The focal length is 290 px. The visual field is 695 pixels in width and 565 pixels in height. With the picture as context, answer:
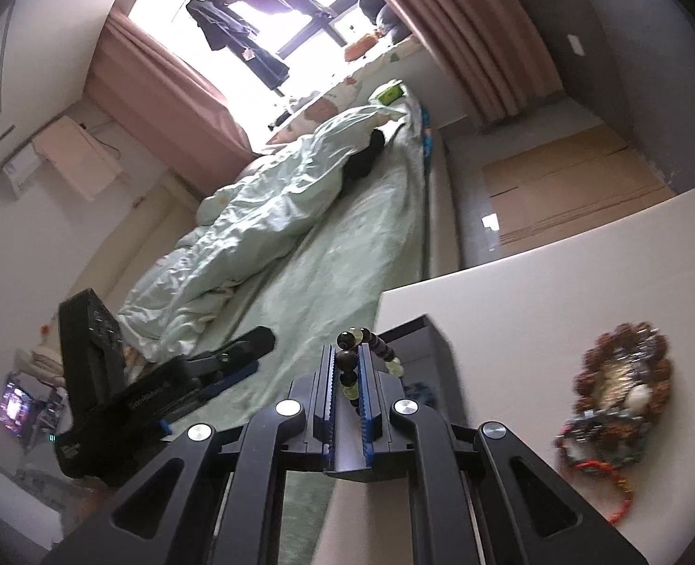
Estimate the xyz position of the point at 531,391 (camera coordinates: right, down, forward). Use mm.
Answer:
(145, 86, 182)

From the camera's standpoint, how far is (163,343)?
2.666ft

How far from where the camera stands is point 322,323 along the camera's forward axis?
0.42m

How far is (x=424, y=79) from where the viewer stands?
1.24m

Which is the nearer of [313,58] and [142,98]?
[142,98]

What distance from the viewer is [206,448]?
6.0 cm

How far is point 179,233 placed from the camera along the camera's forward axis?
2110 millimetres

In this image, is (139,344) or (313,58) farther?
(313,58)

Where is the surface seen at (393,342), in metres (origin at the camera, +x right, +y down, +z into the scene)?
(0.041, 0.054, 0.252)

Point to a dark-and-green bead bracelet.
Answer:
(344,361)

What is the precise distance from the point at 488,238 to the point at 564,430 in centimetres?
86.9

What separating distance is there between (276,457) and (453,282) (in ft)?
0.93

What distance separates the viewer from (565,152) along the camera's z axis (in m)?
0.83

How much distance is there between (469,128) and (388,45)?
68.6cm

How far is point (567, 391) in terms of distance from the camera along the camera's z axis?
6.27 inches

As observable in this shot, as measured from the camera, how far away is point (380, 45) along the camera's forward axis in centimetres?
144.4

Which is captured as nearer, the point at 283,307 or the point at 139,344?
the point at 283,307

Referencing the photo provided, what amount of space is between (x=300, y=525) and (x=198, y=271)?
2.626 feet
